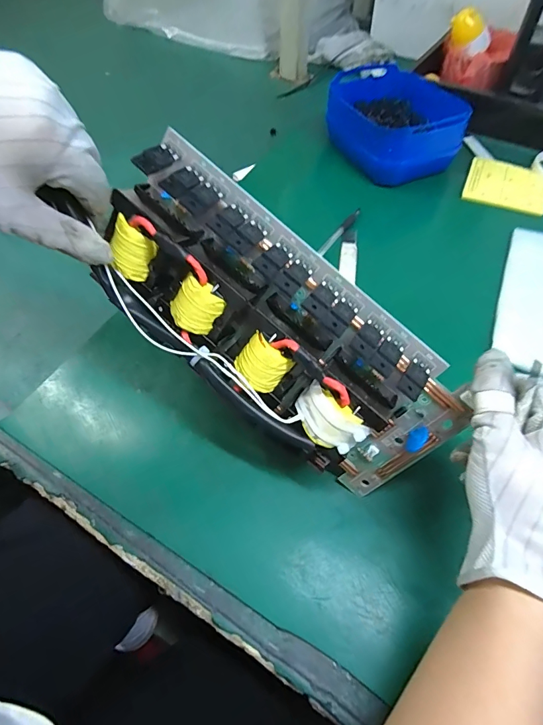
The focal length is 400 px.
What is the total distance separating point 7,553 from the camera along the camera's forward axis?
1.262ft

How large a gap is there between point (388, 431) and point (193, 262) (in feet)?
0.610

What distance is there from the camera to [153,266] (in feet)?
0.924

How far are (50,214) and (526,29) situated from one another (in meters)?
0.779

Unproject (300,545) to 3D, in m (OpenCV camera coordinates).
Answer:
(0.024, 0.149, 0.327)

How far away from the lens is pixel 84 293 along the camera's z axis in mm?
484

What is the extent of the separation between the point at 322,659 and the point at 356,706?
0.033 meters

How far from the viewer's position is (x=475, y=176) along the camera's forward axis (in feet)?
1.920

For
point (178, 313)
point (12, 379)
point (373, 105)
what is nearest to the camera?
point (178, 313)

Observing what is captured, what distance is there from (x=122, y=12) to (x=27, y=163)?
1068 millimetres

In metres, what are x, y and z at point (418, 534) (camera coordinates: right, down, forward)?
(0.121, 0.141, 0.331)

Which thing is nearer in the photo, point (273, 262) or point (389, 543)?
point (273, 262)

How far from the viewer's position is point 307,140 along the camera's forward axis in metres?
0.691

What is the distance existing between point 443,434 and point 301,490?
0.130 m

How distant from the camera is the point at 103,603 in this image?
1.318 feet

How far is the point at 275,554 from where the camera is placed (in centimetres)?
32.5

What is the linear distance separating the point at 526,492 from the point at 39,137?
1.021ft

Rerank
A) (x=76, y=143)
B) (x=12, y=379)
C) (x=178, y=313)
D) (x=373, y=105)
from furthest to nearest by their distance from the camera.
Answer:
(x=373, y=105) > (x=12, y=379) > (x=178, y=313) > (x=76, y=143)

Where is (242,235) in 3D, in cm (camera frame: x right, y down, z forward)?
(-1.9, -8.2, 26.0)

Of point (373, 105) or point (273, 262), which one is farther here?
point (373, 105)

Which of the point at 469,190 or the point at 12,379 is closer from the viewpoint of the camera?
the point at 12,379

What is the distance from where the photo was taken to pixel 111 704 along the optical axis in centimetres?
40.1

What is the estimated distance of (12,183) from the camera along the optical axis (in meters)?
0.210
